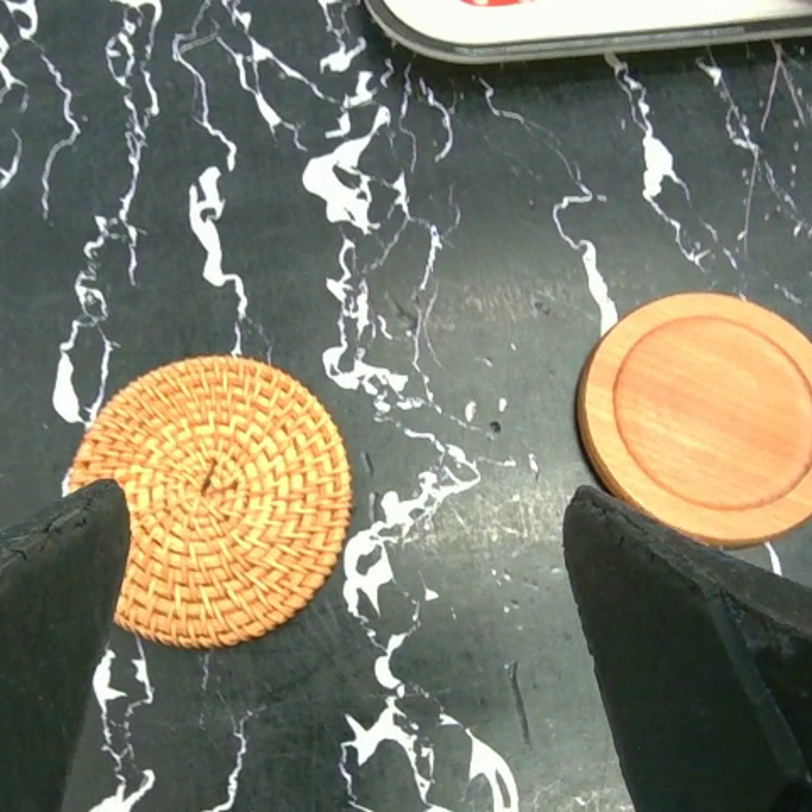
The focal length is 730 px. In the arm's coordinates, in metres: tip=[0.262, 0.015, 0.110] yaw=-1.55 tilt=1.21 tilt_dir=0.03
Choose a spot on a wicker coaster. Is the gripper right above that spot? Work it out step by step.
Wicker coaster: pixel (217, 444)
Going straight down, the gripper lands at: (353, 563)
Gap right in the picture: about -0.046 m
Gap up in the picture: about 0.040 m
Picture right, in the arm's axes = (cos(yaw), sin(yaw)) = (cos(-1.55), sin(-1.55)) = (0.021, -1.000)
Picture up, in the arm's axes = (-sin(yaw), cos(yaw)) = (1.000, 0.021)
Move = gap right * picture right + gap up * picture up = -0.046 * (0.021, -1.000) + 0.040 * (1.000, 0.021) = (0.039, 0.047) m
Target = tip + move = (0.262, 0.015) + (0.039, 0.047) = (0.301, 0.062) m
Length of the move = sqrt(0.039^2 + 0.047^2) = 0.061 m
Lined up (within 0.02 m)? 0.061 >= 0.02, so no
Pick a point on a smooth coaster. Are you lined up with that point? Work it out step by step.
Smooth coaster: pixel (709, 393)
Going straight down, the gripper lands at: (353, 563)
Gap right in the picture: about 0.123 m
Gap up in the picture: about 0.056 m
Picture right, in the arm's axes = (cos(yaw), sin(yaw)) = (cos(-1.55), sin(-1.55)) = (0.021, -1.000)
Picture up, in the arm's axes = (-sin(yaw), cos(yaw)) = (1.000, 0.021)
Move = gap right * picture right + gap up * picture up = 0.123 * (0.021, -1.000) + 0.056 * (1.000, 0.021) = (0.059, -0.122) m
Target = tip + move = (0.262, 0.015) + (0.059, -0.122) = (0.321, -0.107) m
Length of the move = sqrt(0.059^2 + (-0.122)^2) = 0.136 m
Lined up (within 0.02 m)? 0.136 >= 0.02, so no
